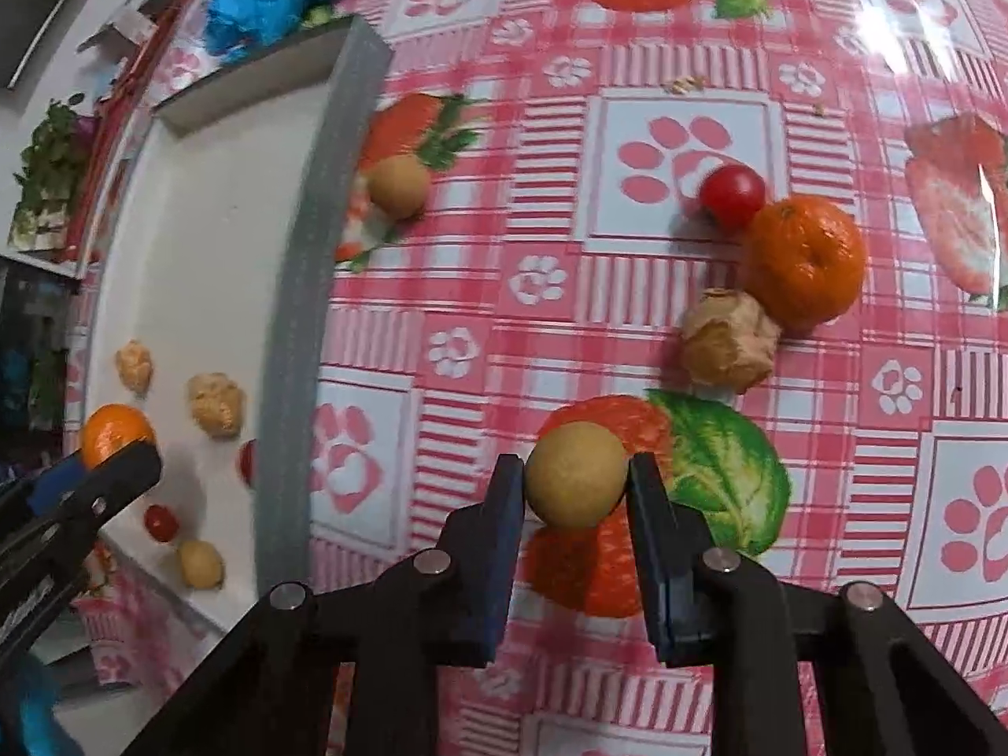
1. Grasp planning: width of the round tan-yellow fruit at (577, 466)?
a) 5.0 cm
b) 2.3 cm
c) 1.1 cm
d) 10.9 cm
b) 2.3 cm
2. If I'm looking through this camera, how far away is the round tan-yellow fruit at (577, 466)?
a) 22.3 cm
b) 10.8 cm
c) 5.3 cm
b) 10.8 cm
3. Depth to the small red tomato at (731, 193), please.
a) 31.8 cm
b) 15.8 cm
b) 15.8 cm
